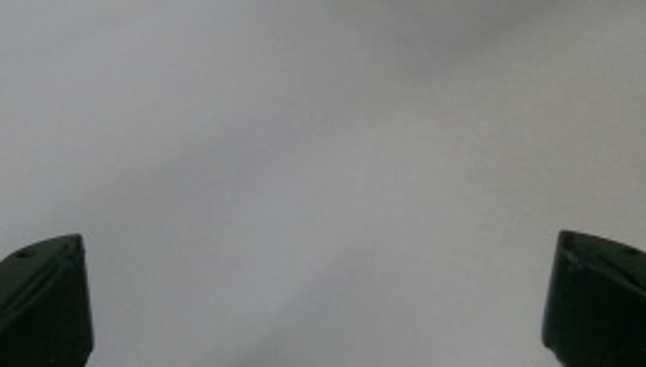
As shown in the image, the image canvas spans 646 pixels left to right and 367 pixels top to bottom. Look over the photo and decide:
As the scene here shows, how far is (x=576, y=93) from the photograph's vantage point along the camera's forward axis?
0.849 feet

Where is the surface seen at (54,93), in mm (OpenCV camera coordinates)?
(-113, -38, 214)

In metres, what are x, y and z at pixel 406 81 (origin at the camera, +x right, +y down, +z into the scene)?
(0.037, -0.046, 0.249)

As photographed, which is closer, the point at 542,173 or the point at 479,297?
the point at 479,297

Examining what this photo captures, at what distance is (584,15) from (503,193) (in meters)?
0.147

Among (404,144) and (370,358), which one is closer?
(370,358)

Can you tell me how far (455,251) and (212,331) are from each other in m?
0.089

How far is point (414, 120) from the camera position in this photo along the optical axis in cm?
23.2

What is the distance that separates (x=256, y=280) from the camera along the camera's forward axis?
0.560 feet

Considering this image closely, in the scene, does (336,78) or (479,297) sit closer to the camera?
(479,297)

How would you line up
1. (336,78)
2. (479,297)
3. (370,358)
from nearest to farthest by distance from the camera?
(370,358) → (479,297) → (336,78)

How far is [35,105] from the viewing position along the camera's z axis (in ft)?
0.683

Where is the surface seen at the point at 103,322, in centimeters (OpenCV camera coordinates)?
(-6.8, 4.3, 15.3)

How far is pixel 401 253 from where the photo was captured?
0.186 metres

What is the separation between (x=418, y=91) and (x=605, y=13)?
0.442 feet

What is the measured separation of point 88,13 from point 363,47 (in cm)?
13.4

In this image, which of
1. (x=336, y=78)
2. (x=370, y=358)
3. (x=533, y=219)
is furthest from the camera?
(x=336, y=78)

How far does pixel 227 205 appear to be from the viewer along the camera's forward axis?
0.620 feet

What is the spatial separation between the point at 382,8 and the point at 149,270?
189 millimetres

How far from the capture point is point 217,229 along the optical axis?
0.596 ft

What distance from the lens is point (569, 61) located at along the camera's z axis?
0.900 ft

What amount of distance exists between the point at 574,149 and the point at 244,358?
0.538 ft

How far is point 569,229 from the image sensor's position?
204 millimetres
